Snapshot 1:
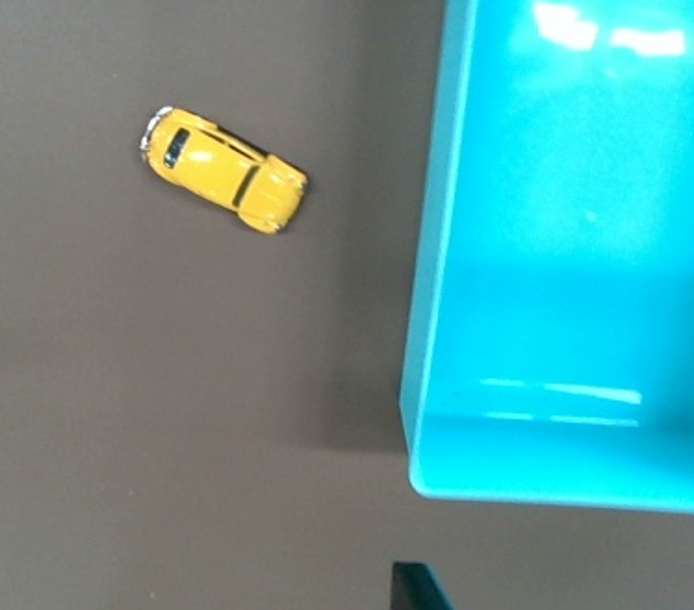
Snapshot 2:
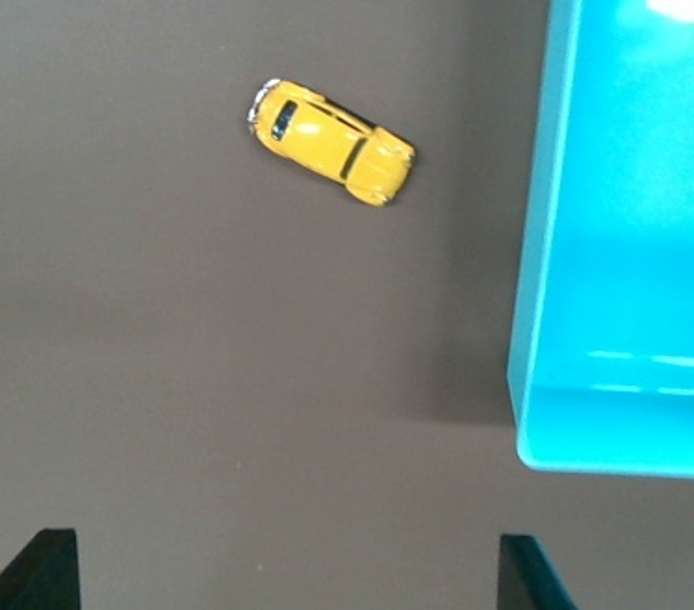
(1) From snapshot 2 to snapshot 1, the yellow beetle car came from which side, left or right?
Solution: right
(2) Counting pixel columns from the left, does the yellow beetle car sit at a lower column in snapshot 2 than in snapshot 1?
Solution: no
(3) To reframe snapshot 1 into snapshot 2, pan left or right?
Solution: left
